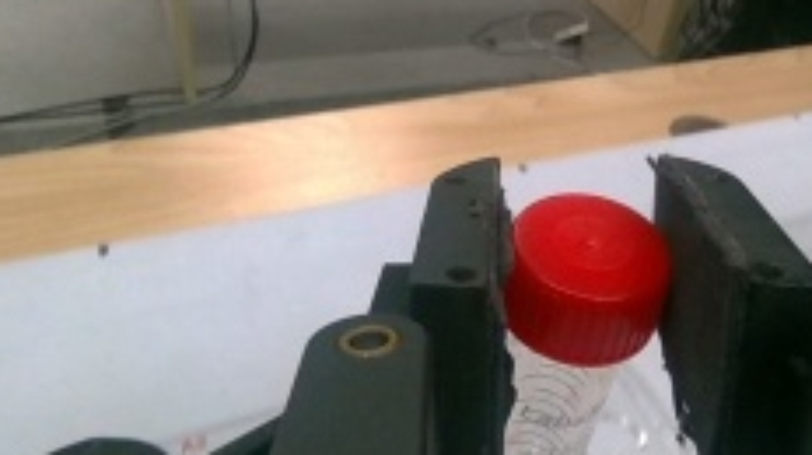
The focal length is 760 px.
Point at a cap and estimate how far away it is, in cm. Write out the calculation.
Pixel: (589, 274)
Edge pixels: (515, 269), (663, 293)
Apparent size = sqrt((663 - 515)^2 + (293 - 269)^2) = 150 px
Real size ≈ 1.9 cm
Depth = focal length * real size / apparent size = 760 * 1.9 / 150 = 9.6 cm
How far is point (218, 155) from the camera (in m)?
0.402
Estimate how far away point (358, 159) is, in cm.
41.8
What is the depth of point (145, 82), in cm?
161.3
